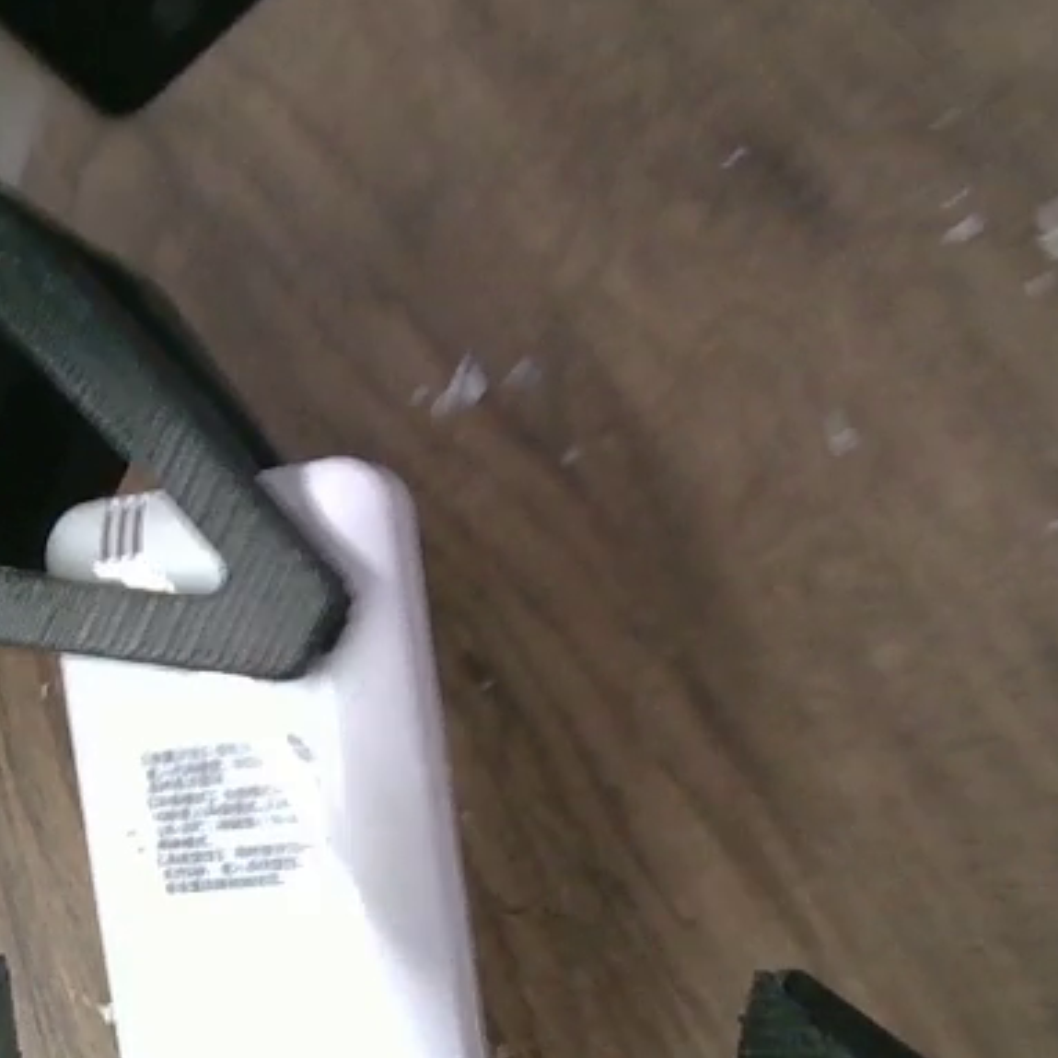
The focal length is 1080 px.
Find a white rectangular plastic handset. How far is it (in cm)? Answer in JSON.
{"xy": [272, 827], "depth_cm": 15.0}
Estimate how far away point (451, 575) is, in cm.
24.6
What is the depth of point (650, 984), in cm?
21.1
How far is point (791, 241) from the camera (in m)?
0.255
